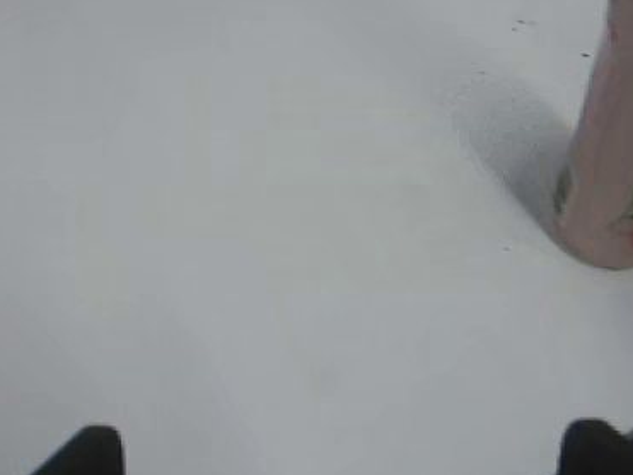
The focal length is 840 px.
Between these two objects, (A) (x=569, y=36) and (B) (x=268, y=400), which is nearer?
(B) (x=268, y=400)

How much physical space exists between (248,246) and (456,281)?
0.361ft

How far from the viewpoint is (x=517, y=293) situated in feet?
1.391

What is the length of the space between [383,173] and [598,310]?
0.138 m

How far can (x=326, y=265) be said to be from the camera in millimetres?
434

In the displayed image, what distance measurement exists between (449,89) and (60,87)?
243mm

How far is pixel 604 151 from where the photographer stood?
0.362m

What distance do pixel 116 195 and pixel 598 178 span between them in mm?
256

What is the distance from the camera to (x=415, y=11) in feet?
1.889

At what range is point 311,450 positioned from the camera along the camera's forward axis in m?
0.371

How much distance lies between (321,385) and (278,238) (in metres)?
0.091

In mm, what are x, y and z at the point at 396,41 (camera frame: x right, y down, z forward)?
(53, -128, 550)

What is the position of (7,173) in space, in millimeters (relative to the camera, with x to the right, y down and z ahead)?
(-177, -37, 484)

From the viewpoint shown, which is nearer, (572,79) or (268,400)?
(268,400)

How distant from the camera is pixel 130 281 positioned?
433 mm

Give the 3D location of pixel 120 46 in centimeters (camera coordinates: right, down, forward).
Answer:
(-12.8, -12.4, 54.8)

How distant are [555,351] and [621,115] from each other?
0.122 meters

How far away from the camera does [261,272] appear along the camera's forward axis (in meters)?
0.433

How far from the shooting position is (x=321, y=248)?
44.1cm

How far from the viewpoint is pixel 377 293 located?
0.424m
